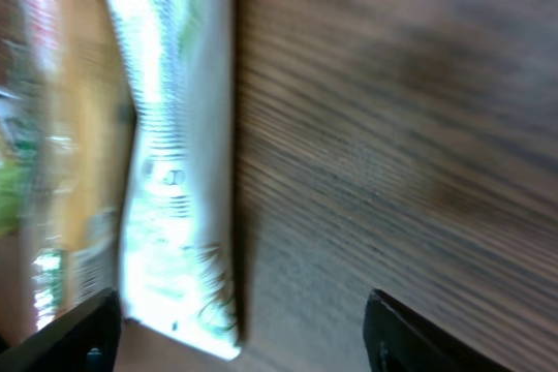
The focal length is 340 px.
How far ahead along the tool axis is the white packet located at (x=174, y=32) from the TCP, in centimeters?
around 5 cm
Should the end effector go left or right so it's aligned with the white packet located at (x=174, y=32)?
left
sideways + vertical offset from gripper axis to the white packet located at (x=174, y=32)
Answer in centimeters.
left 2 cm; up 7 cm
